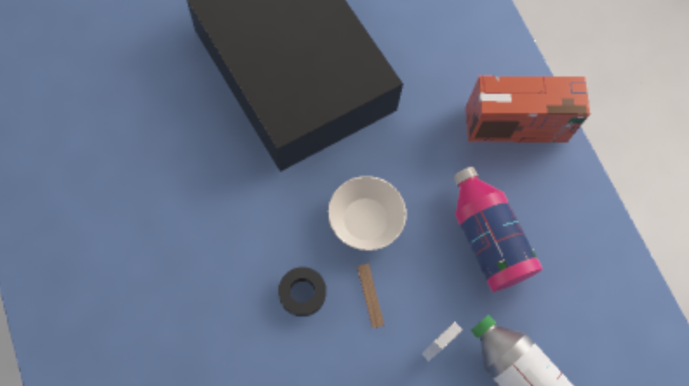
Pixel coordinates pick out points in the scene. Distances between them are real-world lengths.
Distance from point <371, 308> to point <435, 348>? roughly 12.1cm
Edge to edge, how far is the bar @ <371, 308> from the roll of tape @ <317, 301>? roughly 4.7cm
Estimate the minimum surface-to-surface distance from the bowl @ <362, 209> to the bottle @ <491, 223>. roughly 6.4cm
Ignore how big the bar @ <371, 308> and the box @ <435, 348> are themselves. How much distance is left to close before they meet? roughly 5.8cm
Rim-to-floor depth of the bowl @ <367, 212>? roughly 2.7cm
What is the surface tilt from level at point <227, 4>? roughly 0°
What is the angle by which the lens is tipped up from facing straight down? roughly 21°
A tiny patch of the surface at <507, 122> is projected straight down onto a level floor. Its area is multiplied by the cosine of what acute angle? roughly 89°
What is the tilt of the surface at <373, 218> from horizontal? roughly 0°
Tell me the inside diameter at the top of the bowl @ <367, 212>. roughly 9.8cm
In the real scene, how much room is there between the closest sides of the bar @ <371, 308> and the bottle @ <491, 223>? roughly 12.9cm
